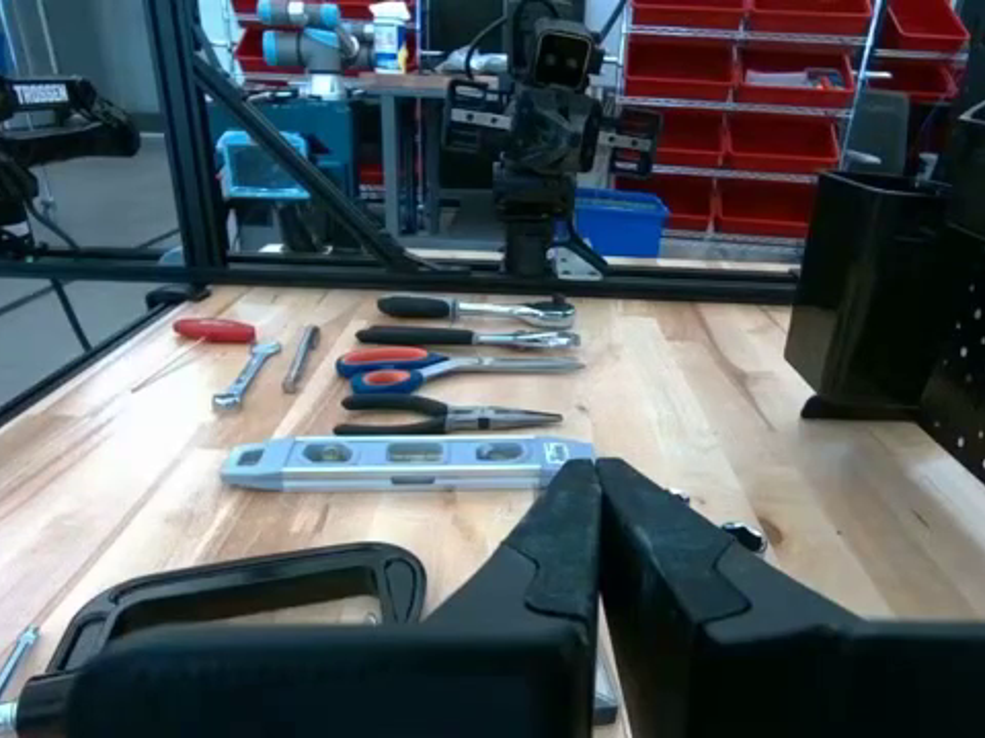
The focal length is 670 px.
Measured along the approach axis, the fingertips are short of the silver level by 25.9cm.
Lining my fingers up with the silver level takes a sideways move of 10.3cm left.
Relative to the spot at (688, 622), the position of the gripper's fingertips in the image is higher.
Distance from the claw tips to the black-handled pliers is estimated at 35.9cm.
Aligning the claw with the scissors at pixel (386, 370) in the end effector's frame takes 12.5cm left and 13.0cm down.
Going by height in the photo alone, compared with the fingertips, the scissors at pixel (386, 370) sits higher.
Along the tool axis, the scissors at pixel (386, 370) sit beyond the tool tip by 40.1cm.
